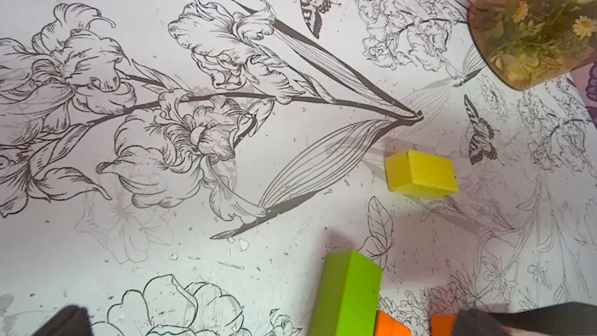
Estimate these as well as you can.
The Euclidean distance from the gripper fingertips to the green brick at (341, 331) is 170mm.
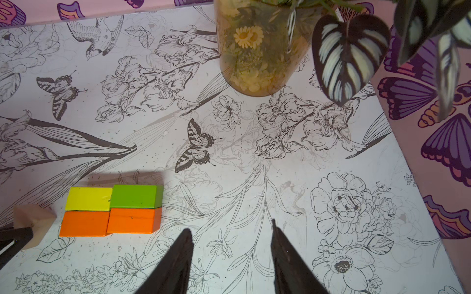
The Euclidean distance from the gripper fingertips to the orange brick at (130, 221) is 196mm.
